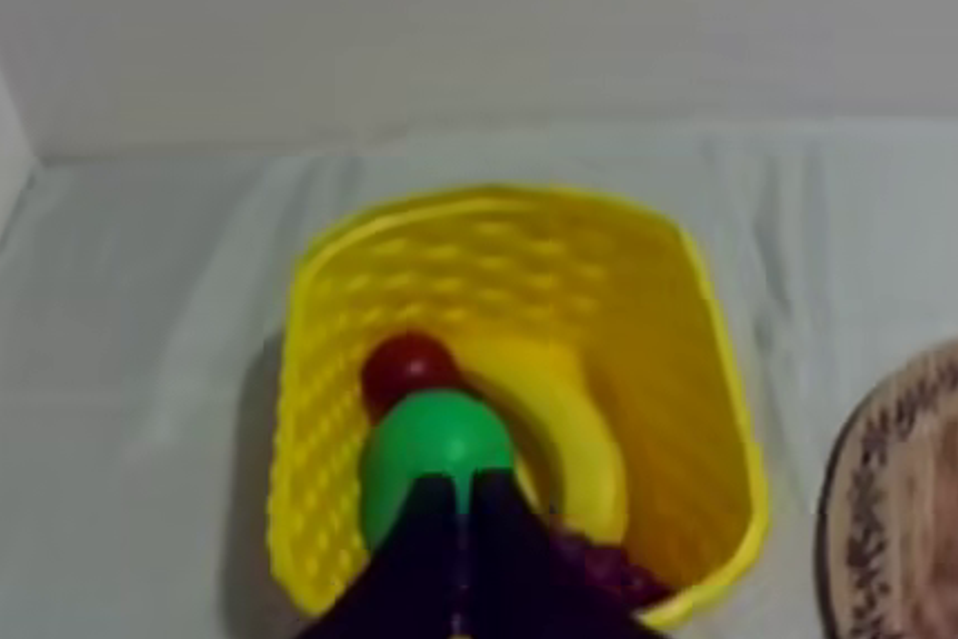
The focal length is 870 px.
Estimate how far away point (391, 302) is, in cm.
45.9
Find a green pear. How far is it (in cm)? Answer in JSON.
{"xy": [429, 439], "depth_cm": 39.1}
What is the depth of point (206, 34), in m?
0.597
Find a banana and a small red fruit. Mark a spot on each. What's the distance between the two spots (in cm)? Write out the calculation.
Banana: at (575, 439), depth ~ 41.3 cm
Small red fruit: at (407, 369), depth ~ 43.6 cm
Gap across the image ~ 8.8 cm
Depth gap = 43.6 - 41.3 = 2.3 cm
Total distance = sqrt(gap across the image**2 + depth gap**2) = sqrt(8.8**2 + 2.3**2) = 9.1 cm
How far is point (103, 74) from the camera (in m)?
0.621
